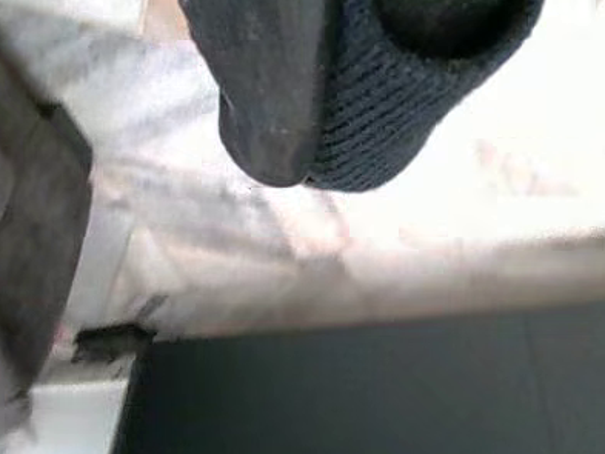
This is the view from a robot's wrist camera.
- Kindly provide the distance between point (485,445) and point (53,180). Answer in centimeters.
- 76.2 centimeters.
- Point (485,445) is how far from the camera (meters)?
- 0.912 meters.
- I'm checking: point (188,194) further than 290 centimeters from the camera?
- Nope.
